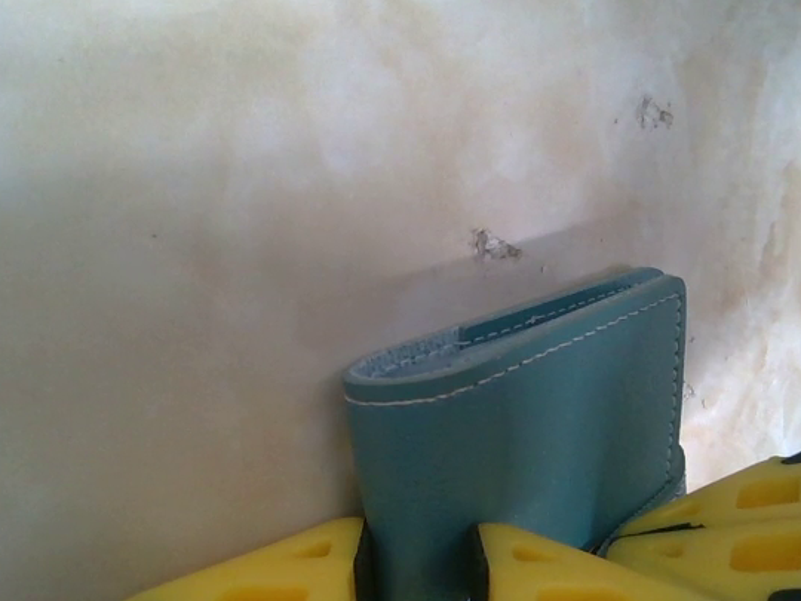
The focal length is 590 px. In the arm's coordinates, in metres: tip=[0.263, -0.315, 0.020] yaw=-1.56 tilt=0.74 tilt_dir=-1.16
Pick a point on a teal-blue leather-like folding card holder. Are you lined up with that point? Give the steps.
Teal-blue leather-like folding card holder: at (528, 417)
Spot straight below the gripper: (423, 550)
Offset right in the image ≈ 0.012 m
Offset up in the image ≈ 0.022 m
Image right, in the arm's axes = (cos(yaw), sin(yaw)) = (cos(-1.56), sin(-1.56)) = (0.011, -1.000)
Image up, in the arm's axes = (-sin(yaw), cos(yaw)) = (1.000, 0.011)
Move = offset right * image right + offset up * image up = 0.012 * (0.011, -1.000) + 0.022 * (1.000, 0.011) = (0.022, -0.012) m
Goal = tip + move = (0.263, -0.315) + (0.022, -0.012) = (0.285, -0.327) m
Distance to move = sqrt(0.022^2 + (-0.012)^2) = 0.025 m
Lined up (within 0.02 m)? 0.025 >= 0.02, so no
